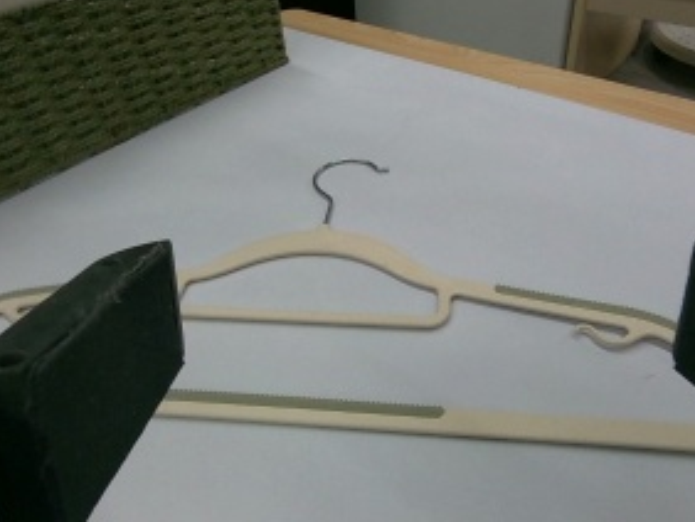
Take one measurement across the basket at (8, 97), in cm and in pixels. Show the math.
Real span: about 10.8 cm
Edges: (17, 12), (86, 157)
Span in pixels = sqrt((86 - 17)^2 + (157 - 12)^2) = 161 px
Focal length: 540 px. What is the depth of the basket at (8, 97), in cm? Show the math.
Depth = focal length * real span / span in pixels = 540 * 10.8 / 161 = 36.2 cm
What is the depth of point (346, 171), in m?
0.383
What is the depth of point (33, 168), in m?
0.388
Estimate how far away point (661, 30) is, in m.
1.720
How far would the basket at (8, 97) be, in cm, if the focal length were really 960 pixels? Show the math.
Depth = focal length * real span / span in pixels = 960 * 10.8 / 161 = 64.4 cm
